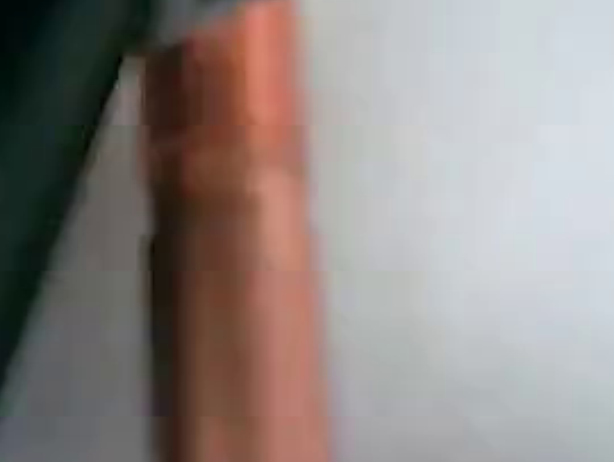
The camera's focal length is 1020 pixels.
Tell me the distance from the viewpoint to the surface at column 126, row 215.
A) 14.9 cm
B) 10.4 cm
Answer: A
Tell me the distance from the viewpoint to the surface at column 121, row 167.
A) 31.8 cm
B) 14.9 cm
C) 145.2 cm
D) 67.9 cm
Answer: B
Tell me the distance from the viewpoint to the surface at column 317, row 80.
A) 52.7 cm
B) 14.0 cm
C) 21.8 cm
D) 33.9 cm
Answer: B
